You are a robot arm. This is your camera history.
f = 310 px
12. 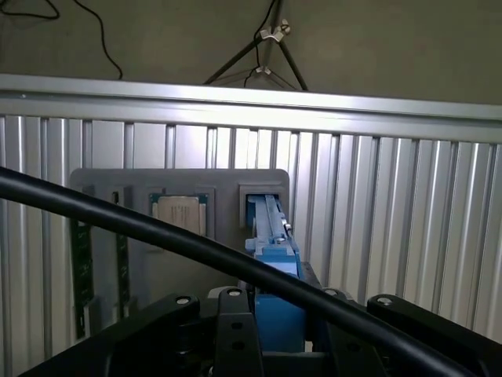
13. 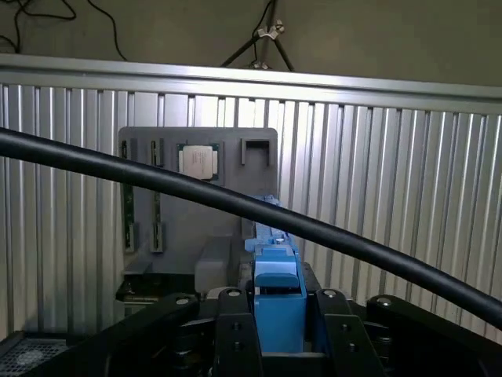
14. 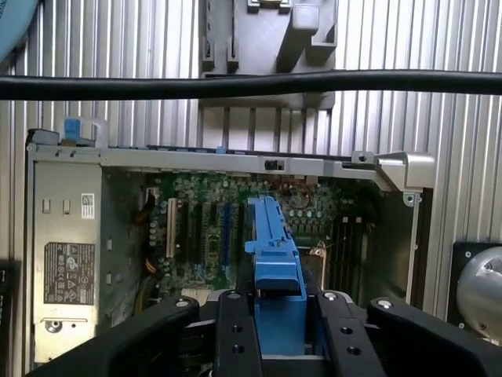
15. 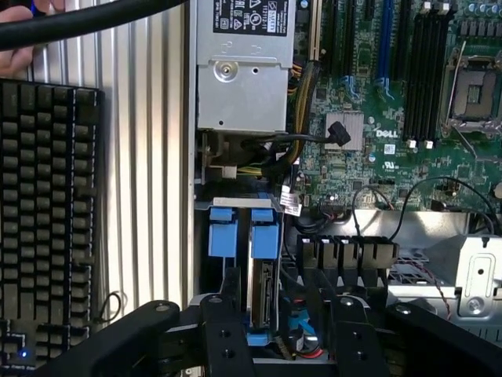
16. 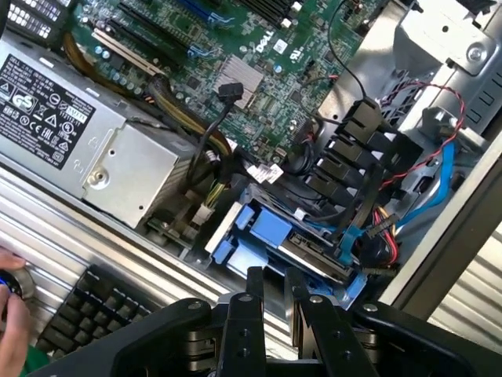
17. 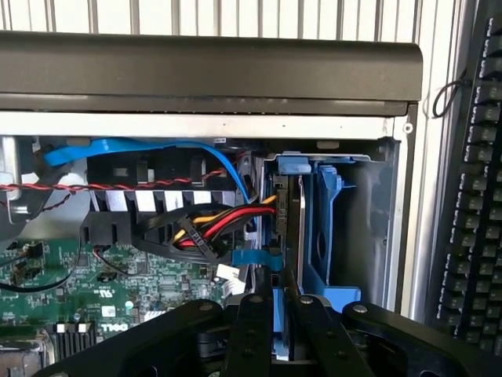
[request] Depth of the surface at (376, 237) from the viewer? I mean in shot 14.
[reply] 43.6 centimetres.
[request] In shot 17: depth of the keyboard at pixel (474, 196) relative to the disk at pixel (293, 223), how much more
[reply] 12.6 centimetres.
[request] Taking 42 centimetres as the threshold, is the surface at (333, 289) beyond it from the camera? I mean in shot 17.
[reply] No.
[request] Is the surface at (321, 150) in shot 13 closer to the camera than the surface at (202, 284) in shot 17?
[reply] No.
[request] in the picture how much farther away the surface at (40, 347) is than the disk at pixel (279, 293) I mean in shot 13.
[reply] 28.0 centimetres.
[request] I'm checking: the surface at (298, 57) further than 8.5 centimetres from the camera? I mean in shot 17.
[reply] Yes.
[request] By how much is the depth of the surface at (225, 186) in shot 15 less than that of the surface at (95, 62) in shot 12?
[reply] 82.6 centimetres.
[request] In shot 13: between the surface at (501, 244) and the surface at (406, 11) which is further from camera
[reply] The surface at (406, 11).
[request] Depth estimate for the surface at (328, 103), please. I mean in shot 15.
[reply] 36.4 centimetres.
